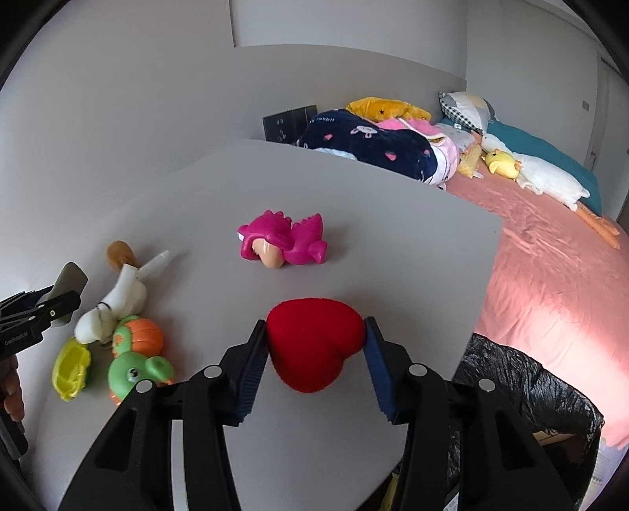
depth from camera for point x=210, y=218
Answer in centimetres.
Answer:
24.8 cm from the camera.
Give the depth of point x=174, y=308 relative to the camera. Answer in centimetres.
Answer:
Point x=174, y=308 sits about 16.6 cm away.
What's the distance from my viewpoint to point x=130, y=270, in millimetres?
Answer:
145 mm, roughly.
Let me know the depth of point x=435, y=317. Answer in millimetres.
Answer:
Approximately 149 mm.
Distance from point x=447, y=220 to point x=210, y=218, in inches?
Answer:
10.1 in
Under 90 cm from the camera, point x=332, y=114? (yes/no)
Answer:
Yes
